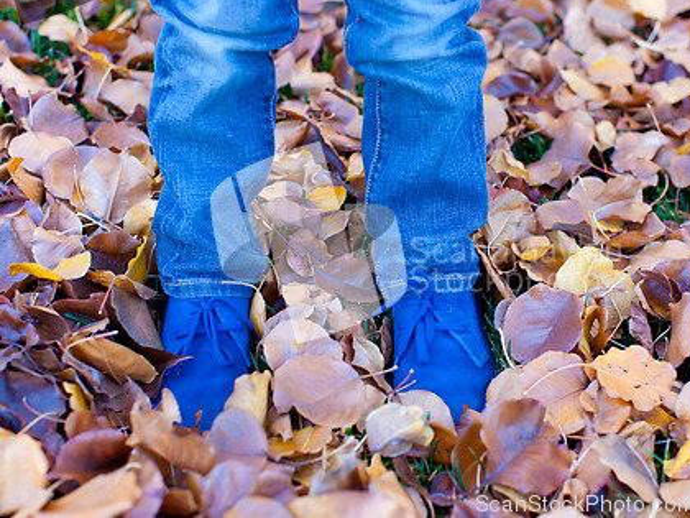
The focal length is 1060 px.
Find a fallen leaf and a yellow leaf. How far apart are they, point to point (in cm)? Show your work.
Fallen leaf: at (523, 448), depth: about 81.8 cm
Yellow leaf: at (59, 270), depth: about 90.8 cm
Difference across the image: about 41.0 cm
Depth difference = 90.8 - 81.8 = 9.0 cm
Straight-line distance = sqrt(difference across the image^2 + depth difference^2) = sqrt(41.0^2 + 9.0^2) = 42.0 cm
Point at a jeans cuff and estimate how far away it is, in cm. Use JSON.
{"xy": [207, 288], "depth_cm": 95.2}
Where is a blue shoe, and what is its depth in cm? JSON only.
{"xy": [442, 346], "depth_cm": 94.2}
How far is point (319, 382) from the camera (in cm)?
85.6
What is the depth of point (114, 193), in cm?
101.6
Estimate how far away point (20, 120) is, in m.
1.12
